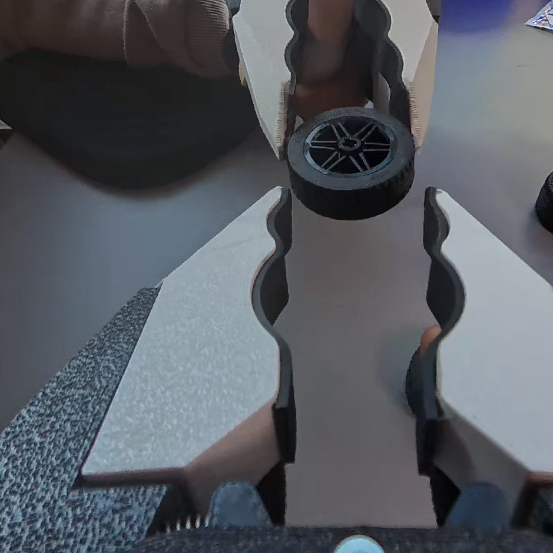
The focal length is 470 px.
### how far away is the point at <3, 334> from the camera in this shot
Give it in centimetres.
24.2

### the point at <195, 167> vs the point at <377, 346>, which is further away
point at <195, 167>

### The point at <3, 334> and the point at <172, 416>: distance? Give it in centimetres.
19.5

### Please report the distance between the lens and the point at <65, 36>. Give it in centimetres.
34.7

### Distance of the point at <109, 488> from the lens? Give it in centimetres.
6.9

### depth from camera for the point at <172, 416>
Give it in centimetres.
7.5

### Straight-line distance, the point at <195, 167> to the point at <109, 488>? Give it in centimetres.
25.3

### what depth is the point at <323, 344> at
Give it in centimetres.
22.1

